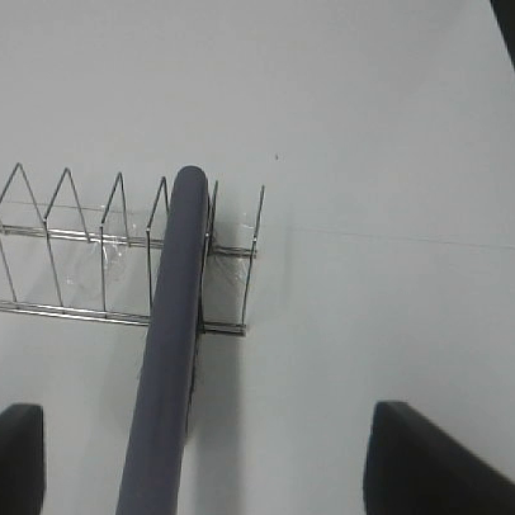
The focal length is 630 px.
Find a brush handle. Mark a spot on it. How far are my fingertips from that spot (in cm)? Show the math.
Where the fingertips would meet: at (206, 447), depth ≈ 12.0 cm
Brush handle: at (161, 420), depth ≈ 34.0 cm
Ahead = object depth - fingertip depth = 34.0 - 12.0 = 22.0 cm
Right of the fingertips ≈ -2.4 cm
Down from the fingertips ≈ 4.3 cm
Distance = √(ahead² + right² + down²) = √(22.0² + (-2.4)² + 4.3²) = 22.5 cm
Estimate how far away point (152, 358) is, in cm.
37.0
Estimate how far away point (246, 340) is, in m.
0.512
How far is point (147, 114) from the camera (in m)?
0.684
